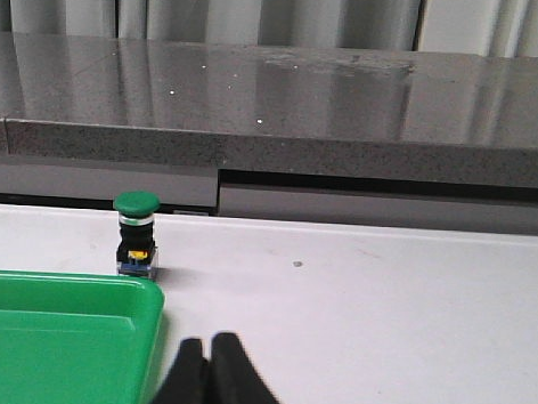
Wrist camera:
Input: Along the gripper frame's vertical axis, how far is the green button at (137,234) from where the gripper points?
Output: 9.8 cm down
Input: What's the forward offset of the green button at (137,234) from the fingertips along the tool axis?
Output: around 33.3 cm
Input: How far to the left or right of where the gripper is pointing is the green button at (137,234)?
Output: 5.9 cm left
